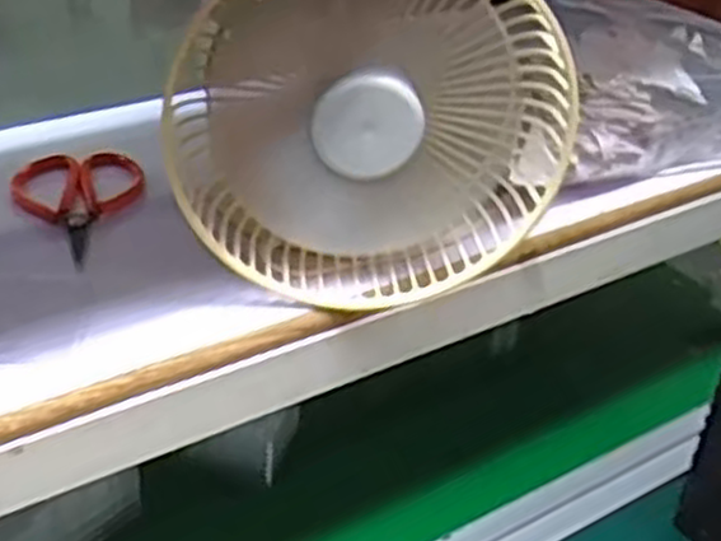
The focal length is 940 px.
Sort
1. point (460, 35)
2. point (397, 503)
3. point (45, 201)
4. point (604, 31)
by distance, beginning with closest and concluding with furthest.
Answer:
point (460, 35)
point (45, 201)
point (604, 31)
point (397, 503)

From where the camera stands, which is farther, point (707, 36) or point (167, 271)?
point (707, 36)

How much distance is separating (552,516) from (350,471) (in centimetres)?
27.0

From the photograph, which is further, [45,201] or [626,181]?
[626,181]

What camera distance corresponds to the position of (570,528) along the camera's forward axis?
669 millimetres

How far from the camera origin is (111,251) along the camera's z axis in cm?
52.3

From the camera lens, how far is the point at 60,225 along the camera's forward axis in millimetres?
543

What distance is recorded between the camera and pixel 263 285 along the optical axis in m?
0.486

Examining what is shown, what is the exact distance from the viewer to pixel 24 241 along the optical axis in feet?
1.749

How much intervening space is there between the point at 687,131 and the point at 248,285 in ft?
1.130

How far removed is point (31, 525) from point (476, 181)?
1.187 ft

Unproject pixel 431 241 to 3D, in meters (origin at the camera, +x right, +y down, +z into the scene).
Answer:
(0.039, -0.017, 0.522)

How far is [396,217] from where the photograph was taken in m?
0.507

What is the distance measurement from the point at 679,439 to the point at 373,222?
302mm

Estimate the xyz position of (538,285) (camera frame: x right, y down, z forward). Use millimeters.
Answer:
(110, 9, 592)

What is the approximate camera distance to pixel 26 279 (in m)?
0.508

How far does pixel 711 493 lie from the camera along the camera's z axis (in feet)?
2.127

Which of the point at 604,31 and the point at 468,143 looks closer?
the point at 468,143

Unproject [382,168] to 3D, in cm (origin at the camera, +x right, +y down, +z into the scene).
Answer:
(1.1, -5.1, 46.2)

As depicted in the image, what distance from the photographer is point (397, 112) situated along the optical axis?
445 millimetres

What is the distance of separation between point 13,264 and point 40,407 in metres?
0.126

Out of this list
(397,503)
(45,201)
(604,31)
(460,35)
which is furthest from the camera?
(397,503)

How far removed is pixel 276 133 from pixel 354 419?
511 millimetres
